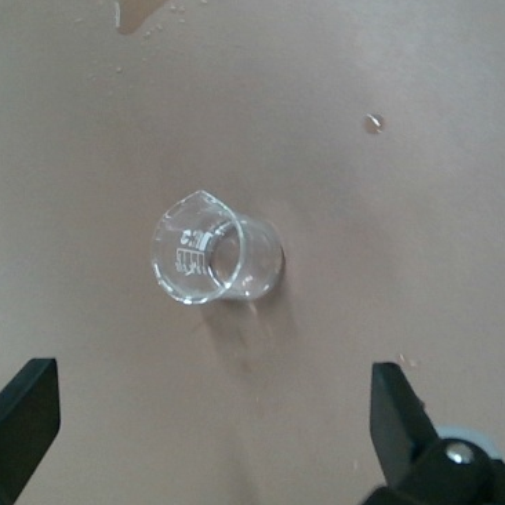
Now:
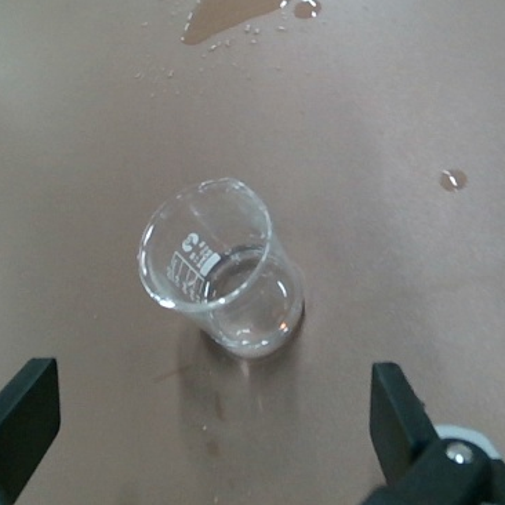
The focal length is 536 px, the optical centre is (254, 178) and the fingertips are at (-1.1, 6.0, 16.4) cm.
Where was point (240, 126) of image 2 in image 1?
[194, 109]
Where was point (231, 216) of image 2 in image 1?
[211, 215]
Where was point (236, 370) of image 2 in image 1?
[246, 310]
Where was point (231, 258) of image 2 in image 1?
[218, 231]
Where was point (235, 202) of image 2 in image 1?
[212, 210]
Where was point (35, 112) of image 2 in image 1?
[11, 129]
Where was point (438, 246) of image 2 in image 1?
[375, 185]
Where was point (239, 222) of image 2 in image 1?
[219, 216]
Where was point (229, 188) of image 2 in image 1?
[203, 202]
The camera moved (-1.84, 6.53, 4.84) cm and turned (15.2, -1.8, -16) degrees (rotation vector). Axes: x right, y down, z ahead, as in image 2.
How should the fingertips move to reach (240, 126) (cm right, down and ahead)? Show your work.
In image 1: (194, 109)
Lens distortion: small
Without the rotation = (194, 109) rotated by (-15.2, 1.8, 16) degrees = (212, 239)
Disparity in y = 239 - 126 = 113 px
Pixels from centre = 239 - 178 = 61 px
Depth = (focal length * move down - pixels from centre * move ahead) / disparity = (536 * 6.53 - 61 * 4.84) / 113 = (3500.08 - 295.24) / 113 = 3204.84 / 113 = 28.4 cm
Right of the camera = (x - centre x) * depth / focal length = (240 - 254) * 28.4 / 536 = -0.7 cm
Down from the camera = (y - centre y) * depth / focal length = (126 - 178) * 28.4 / 536 = -2.8 cm
Offset = (right, down, depth) - fingertips = (-0.7, -2.8, 28.4) - (-1.1, 6.0, 16.4) = (0.4, -8.8, 12.0) cm
Is that point where the fingertips would close? no
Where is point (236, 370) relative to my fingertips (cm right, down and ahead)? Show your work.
In image 1: (246, 310)
Lens distortion: small
Without the rotation = (246, 310) rotated by (-15.2, 1.8, 16) degrees = (202, 467)
Disparity in y = 467 - 370 = 97 px
Pixels from centre = 467 - 178 = 289 px
Depth = (focal length * move down - pixels from centre * move ahead) / disparity = (536 * 6.53 - 289 * 4.84) / 97 = (3500.08 - 1398.76) / 97 = 2101.32 / 97 = 21.7 cm
Right of the camera = (x - centre x) * depth / focal length = (236 - 254) * 21.7 / 536 = -0.7 cm
Down from the camera = (y - centre y) * depth / focal length = (370 - 178) * 21.7 / 536 = 7.8 cm
Offset = (right, down, depth) - fingertips = (-0.7, 7.8, 21.7) - (-1.1, 6.0, 16.4) = (0.4, 1.8, 5.3) cm
Is that point where the fingertips would close? no
